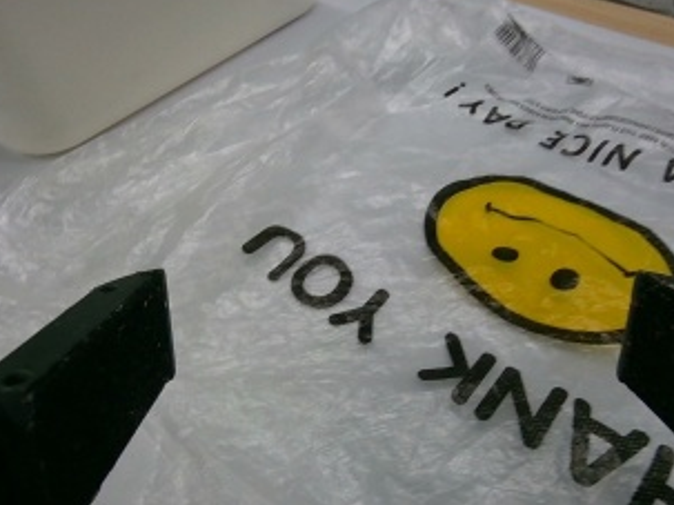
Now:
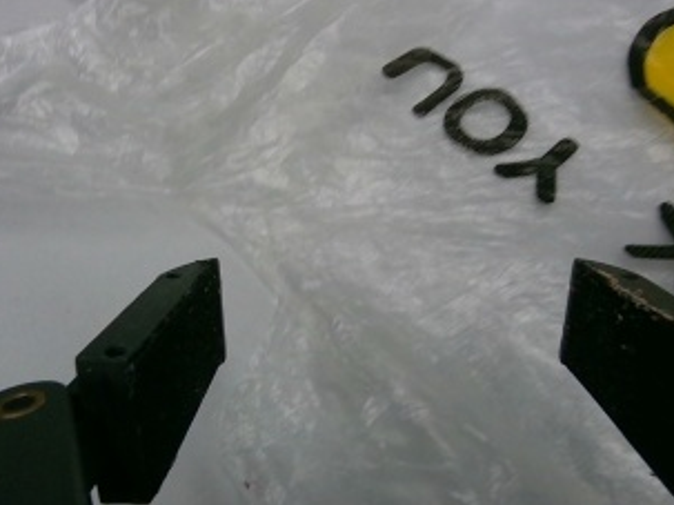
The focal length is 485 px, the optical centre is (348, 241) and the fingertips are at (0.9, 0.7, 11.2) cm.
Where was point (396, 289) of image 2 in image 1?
[252, 427]
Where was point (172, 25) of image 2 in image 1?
[74, 220]
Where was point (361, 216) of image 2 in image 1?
[226, 369]
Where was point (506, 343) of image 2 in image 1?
[334, 461]
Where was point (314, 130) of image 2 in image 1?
[189, 302]
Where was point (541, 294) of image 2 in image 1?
[359, 418]
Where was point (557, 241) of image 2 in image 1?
[371, 373]
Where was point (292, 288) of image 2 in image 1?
[171, 435]
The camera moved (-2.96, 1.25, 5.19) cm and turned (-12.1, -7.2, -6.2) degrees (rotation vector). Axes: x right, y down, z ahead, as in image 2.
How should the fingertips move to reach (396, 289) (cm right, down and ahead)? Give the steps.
Same point in image 1: (252, 427)
Lens distortion: small
Without the rotation = (252, 427) rotated by (12.1, 7.2, 6.2) degrees = (305, 307)
Parallax in x = 305 - 396 = -91 px
Pixels from centre = 305 - 348 = -43 px
Depth = (focal length × move right - pixels from centre × move ahead) / parallax = (485 × (-2.96) - (-43) × 5.19) / (-91) = (-1435.6 - (-223.17)) / (-91) = -1212.43 / (-91) = 13.3 cm
Right of the camera = (x - centre x) × depth / focal length = (396 - 348) × 13.3 / 485 = 1.3 cm
Down from the camera = (y - centre y) × depth / focal length = (289 - 241) × 13.3 / 485 = 1.3 cm
Offset = (right, down, depth) - fingertips = (1.3, 1.3, 13.3) - (0.9, 0.7, 11.2) = (0.4, 0.6, 2.1) cm
Between the fingers? no
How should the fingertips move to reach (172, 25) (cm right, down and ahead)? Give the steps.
Same point in image 1: (74, 220)
Lens distortion: small
Without the rotation = (74, 220) rotated by (12.1, 7.2, 6.2) degrees = (150, 93)
Parallax in y = 93 - 25 = 68 px
Pixels from centre = 93 - 241 = -148 px
Depth = (focal length × move down - pixels from centre × move ahead) / parallax = (485 × 1.25 - (-148) × 5.19) / 68 = (606.25 - (-768.12)) / 68 = 1374.37 / 68 = 20.2 cm
Right of the camera = (x - centre x) × depth / focal length = (172 - 348) × 20.2 / 485 = -7.3 cm
Down from the camera = (y - centre y) × depth / focal length = (25 - 241) × 20.2 / 485 = -9.0 cm
Offset = (right, down, depth) - fingertips = (-7.3, -9.0, 20.2) - (0.9, 0.7, 11.2) = (-8.2, -9.7, 9.0) cm
Between the fingers? no
